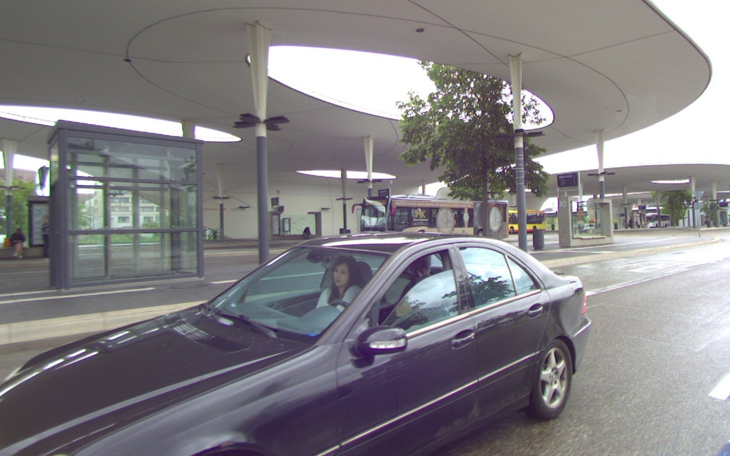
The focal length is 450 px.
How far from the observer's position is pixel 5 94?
19482 millimetres

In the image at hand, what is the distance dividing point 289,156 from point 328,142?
6543 mm

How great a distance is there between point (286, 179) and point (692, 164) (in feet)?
154

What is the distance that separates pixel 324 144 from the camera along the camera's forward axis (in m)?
32.2

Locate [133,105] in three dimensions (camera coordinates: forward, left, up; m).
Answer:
(21.56, 10.90, 5.52)

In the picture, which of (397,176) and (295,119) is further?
(397,176)

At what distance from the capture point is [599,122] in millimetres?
27619

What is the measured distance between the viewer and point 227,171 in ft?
143

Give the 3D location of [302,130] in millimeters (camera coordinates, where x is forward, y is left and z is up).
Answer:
(27456, 3765, 5675)

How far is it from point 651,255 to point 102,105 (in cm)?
2446

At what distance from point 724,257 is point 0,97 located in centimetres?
2963

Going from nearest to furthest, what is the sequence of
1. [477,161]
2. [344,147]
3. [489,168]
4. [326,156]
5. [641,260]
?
[641,260] → [477,161] → [489,168] → [344,147] → [326,156]

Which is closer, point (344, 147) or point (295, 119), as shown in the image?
point (295, 119)

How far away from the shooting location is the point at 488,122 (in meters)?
21.1

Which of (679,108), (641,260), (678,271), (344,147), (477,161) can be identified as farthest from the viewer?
(344,147)

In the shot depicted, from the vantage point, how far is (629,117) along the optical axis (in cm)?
2657

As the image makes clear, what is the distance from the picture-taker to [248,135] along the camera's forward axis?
96.4 ft

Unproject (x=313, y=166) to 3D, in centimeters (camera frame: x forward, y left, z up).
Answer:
(4246, 476, 550)

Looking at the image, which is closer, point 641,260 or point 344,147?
point 641,260

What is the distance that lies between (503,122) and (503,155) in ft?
6.34

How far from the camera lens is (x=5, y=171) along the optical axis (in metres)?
27.4

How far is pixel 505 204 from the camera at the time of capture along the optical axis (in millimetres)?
32253

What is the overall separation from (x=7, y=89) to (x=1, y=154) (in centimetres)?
1109
